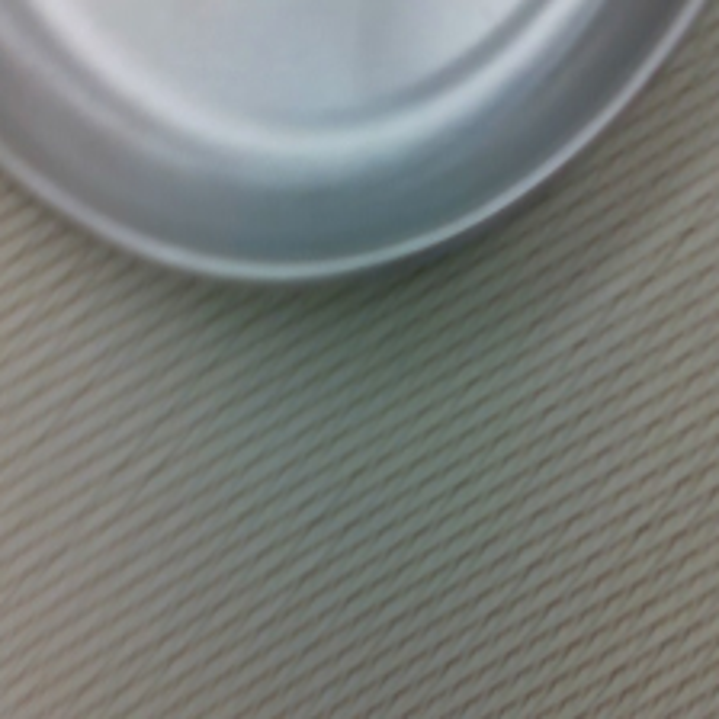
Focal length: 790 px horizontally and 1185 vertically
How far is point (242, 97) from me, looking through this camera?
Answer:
132 mm.
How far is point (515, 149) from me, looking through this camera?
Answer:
129 mm.
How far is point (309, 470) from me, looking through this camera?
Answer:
133 mm.
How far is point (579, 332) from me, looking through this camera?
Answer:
134 mm.
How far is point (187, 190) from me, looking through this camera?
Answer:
128 mm.
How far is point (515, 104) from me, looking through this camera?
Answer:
130 mm.
